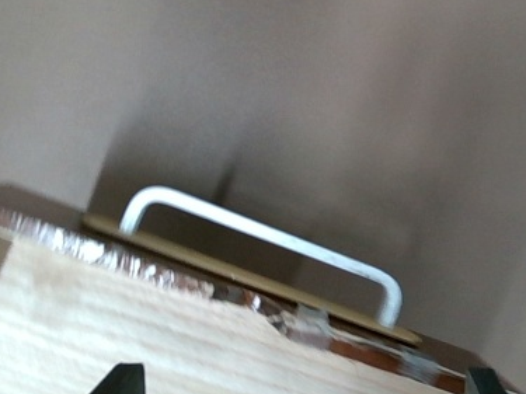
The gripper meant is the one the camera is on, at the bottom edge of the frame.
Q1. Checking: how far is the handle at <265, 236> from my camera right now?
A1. about 31.5cm

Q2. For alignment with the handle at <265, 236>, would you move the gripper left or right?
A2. left

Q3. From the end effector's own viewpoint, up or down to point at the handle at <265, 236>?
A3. up

